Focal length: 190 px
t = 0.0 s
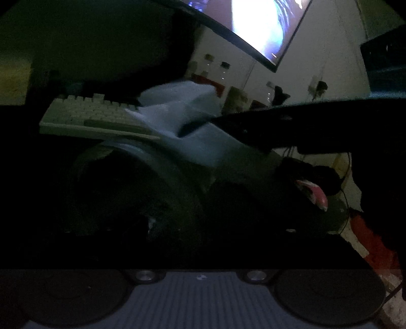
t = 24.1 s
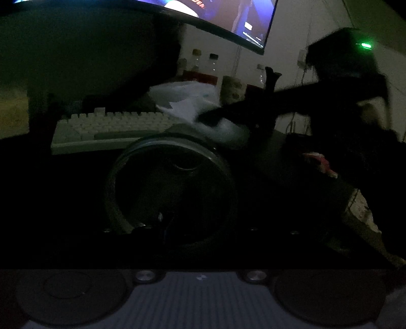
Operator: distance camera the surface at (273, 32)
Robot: 67.7 cm
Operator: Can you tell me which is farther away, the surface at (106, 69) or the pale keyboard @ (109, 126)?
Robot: the surface at (106, 69)
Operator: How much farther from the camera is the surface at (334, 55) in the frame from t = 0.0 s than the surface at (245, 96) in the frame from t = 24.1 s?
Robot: 24.1 cm
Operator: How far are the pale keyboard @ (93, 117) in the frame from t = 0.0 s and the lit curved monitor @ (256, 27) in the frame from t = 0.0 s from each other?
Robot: 37.5 cm
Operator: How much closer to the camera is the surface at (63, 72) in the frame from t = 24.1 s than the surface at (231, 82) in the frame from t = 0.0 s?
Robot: 30.2 cm
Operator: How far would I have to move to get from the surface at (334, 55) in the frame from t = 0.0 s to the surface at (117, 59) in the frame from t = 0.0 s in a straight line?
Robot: 129.4 cm
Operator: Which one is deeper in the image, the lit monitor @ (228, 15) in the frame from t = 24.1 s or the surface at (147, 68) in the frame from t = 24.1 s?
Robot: the surface at (147, 68) in the frame from t = 24.1 s
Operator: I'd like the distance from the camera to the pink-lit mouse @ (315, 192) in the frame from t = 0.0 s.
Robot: 39.6 cm
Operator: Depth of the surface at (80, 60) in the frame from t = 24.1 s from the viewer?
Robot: 36.7 cm
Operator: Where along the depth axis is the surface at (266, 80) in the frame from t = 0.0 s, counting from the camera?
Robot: 72.8 cm
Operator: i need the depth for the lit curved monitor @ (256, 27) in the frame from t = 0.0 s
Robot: 30.5 cm
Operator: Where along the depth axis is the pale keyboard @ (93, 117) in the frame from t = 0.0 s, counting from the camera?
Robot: 26.5 cm
